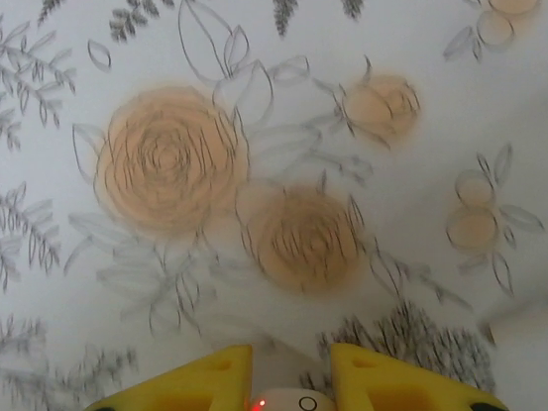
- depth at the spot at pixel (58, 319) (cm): 10.5
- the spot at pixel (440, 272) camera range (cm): 9.6
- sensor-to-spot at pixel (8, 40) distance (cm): 11.1
